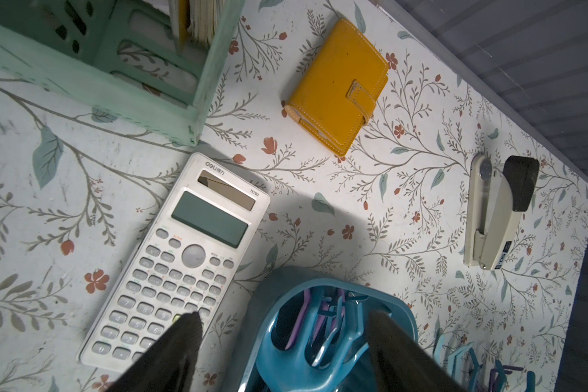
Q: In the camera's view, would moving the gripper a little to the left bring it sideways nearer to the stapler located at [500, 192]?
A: No
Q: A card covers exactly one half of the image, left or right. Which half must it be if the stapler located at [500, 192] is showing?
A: Left
